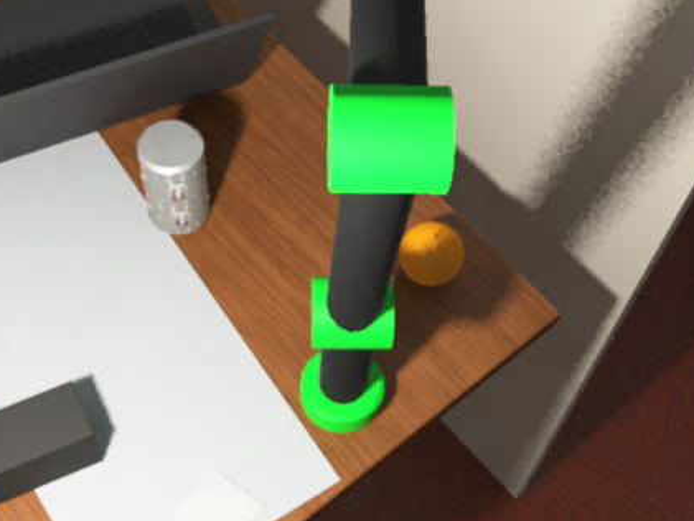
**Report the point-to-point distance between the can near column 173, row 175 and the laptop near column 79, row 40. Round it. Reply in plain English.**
That's roughly 1 foot.

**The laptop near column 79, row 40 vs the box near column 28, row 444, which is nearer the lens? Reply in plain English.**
It's the box.

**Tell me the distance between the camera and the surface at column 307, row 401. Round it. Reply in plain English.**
Maybe 4 feet.

